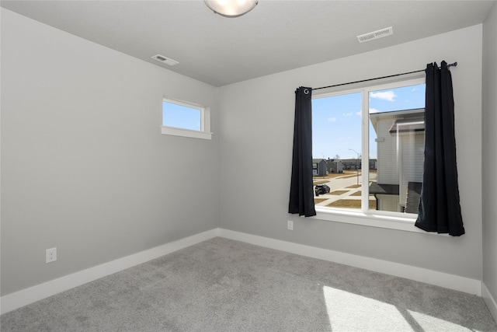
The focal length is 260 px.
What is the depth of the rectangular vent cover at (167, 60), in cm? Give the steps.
Opposite edges: (153, 55), (176, 64)
Real span: about 30.0 cm
Span in the image = sqrt((176 - 153)^2 + (64 - 55)^2) = 25 px
Distance = focal length * real span / span in the image = 260 * 30.0 / 25 = 312.0 cm
